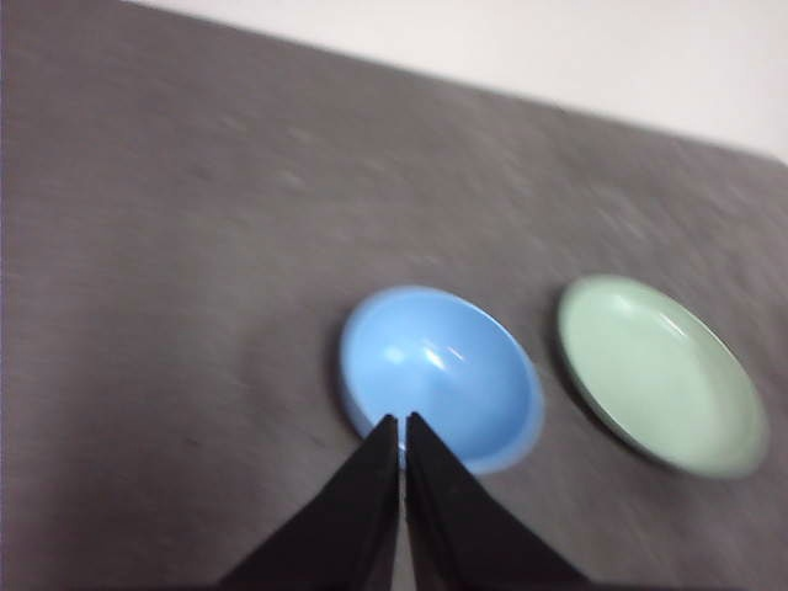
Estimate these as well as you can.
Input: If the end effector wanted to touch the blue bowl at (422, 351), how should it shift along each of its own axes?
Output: Right 1.3 centimetres / down 11.1 centimetres / forward 26.5 centimetres
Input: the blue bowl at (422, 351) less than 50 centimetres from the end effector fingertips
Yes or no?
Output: Yes
